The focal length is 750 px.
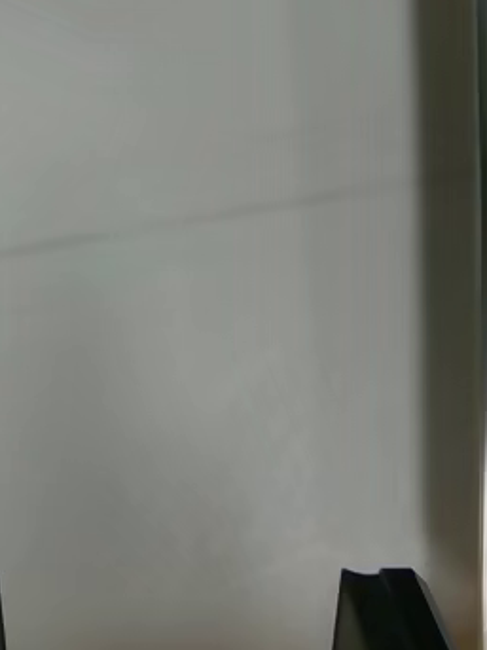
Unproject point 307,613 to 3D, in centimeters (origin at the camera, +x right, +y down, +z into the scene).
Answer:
(2.1, 9.4, 26.4)

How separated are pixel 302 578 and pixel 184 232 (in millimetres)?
124

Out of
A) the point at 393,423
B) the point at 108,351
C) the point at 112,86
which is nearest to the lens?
the point at 112,86

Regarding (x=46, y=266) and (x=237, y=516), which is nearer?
(x=46, y=266)

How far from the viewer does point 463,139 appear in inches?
8.23

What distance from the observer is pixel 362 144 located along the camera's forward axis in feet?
0.676

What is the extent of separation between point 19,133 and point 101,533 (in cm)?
12.7

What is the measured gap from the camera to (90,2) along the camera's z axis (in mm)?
183

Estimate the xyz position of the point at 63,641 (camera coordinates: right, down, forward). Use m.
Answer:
(-0.060, 0.103, 0.255)

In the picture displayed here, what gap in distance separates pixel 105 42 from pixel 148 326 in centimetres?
8.1

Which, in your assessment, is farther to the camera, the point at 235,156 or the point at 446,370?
the point at 446,370

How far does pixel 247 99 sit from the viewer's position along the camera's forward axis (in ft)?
0.648

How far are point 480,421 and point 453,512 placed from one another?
3.8cm

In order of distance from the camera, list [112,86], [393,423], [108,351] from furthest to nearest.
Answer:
[393,423]
[108,351]
[112,86]

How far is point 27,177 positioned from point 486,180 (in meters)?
0.124

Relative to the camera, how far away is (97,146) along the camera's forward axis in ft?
0.646

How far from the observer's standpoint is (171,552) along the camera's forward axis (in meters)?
0.248

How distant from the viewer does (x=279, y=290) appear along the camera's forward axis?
219 millimetres

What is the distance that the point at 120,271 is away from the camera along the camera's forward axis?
0.211 metres

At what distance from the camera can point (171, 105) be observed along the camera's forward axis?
195 millimetres

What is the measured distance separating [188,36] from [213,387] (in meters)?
0.102

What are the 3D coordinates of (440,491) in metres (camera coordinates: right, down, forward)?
(0.062, 0.052, 0.252)

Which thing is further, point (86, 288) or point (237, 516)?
point (237, 516)
